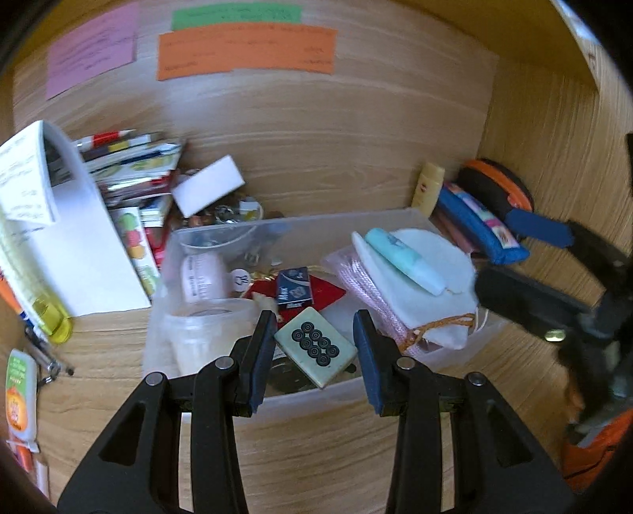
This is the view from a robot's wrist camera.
nearer item, pixel column 175, row 142 vs pixel column 320, row 412:
pixel column 320, row 412
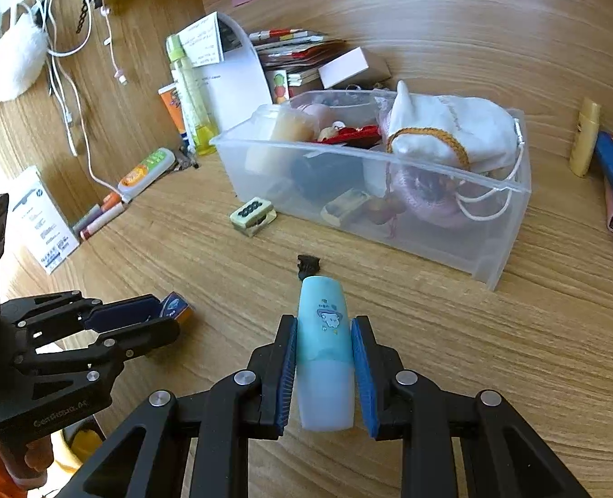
nearer item, pixel column 141, row 299 vs pixel column 461, row 79:
pixel column 141, row 299
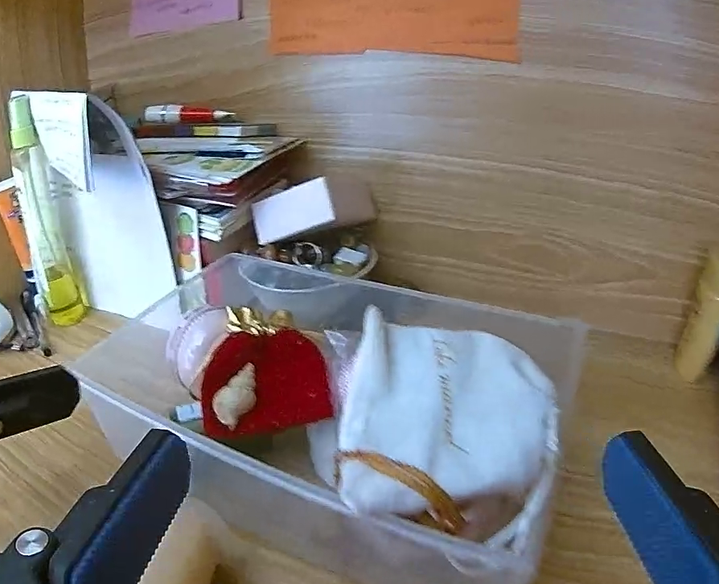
nearer item, pixel column 662, row 33 vs pixel column 309, row 150:
pixel column 662, row 33
